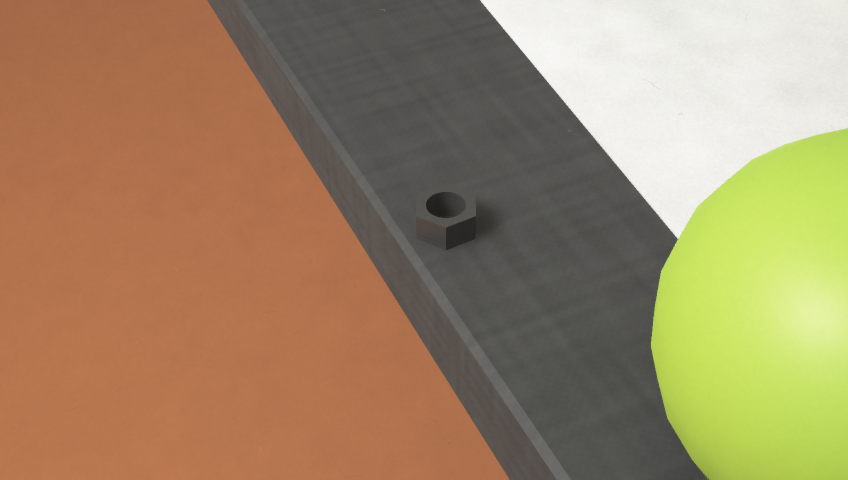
greater camera distance (pixel [289, 281], pixel [784, 297]) = pixel [289, 281]
pixel [799, 189] ↔ pixel [289, 281] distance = 1.349 m
which nearer pixel [167, 226] vs pixel [481, 324] = pixel [481, 324]
Euclidean pixel [364, 459]–pixel [481, 324] = 1.048 m
camera range to pixel [799, 189] = 0.185 m
